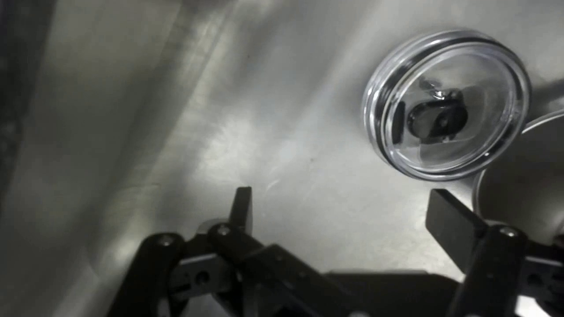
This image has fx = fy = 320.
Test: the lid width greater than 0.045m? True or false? True
